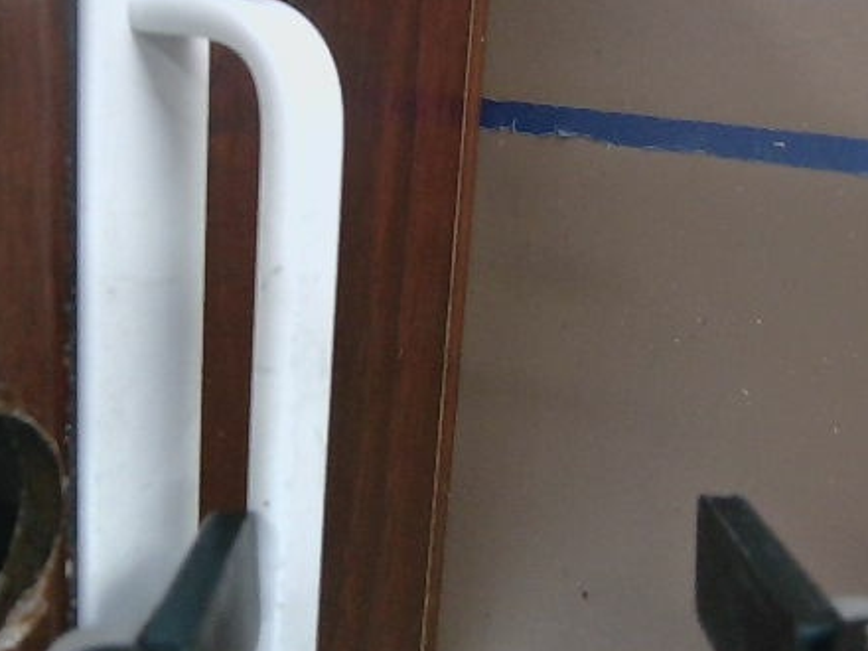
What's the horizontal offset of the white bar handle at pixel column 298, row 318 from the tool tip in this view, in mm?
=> Something like 27 millimeters left.
